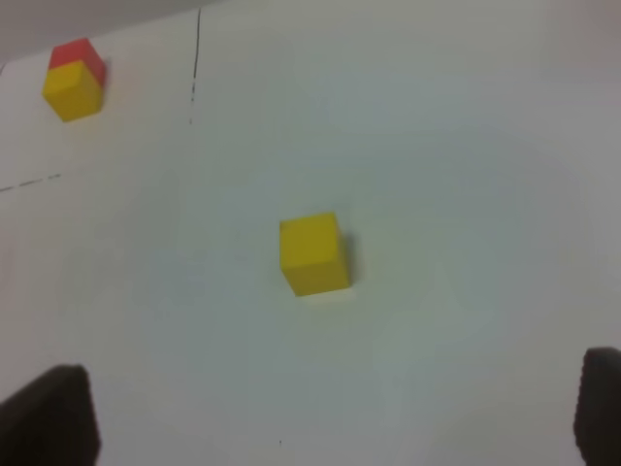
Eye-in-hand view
> How much greater is the camera distance to the spot at (232, 74) than to the spot at (370, 334)? Answer in a sentence.
The additional distance from the camera to the spot at (232, 74), beyond the spot at (370, 334), is 20.7 centimetres.
> Along the viewing direction, how far away is the spot at (610, 309)? Answer in a sentence.
From the viewpoint of this photo, the spot at (610, 309) is 35.0 centimetres away.
> Which is the far one, the spot at (22, 94) or the spot at (409, 381)? Answer in a sentence.
Out of the spot at (22, 94) and the spot at (409, 381), the one further from the camera is the spot at (22, 94).
> Give me the depth of the spot at (239, 412). Answer in a sentence.
The range from the camera to the spot at (239, 412) is 36.7 centimetres.
